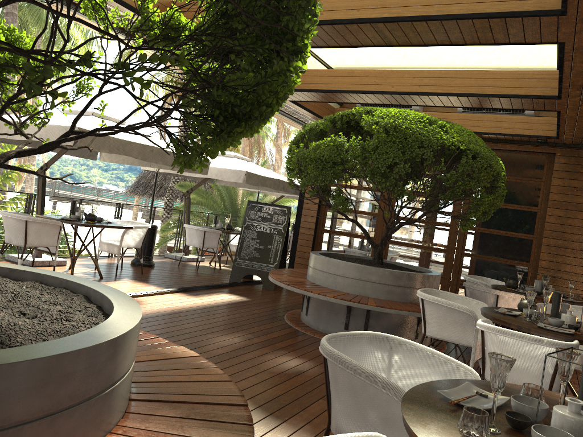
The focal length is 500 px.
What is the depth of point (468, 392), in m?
1.774
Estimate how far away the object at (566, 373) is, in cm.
180.2
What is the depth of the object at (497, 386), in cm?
155.2
